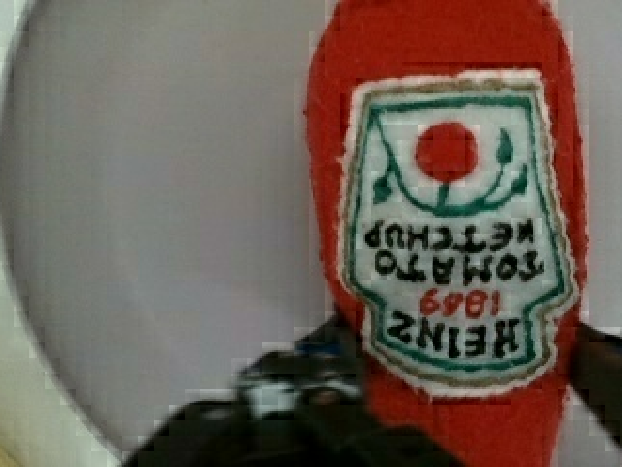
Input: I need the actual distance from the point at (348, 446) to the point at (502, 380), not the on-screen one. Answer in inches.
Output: approx. 3 in
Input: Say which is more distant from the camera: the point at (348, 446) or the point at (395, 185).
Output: the point at (395, 185)
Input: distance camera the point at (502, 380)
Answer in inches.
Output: approx. 6 in
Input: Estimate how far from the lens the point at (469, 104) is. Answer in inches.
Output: approx. 5 in
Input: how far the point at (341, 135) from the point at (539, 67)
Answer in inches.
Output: approx. 2 in
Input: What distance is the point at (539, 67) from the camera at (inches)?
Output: approx. 5 in
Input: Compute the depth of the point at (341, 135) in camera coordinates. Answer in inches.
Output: approx. 5 in
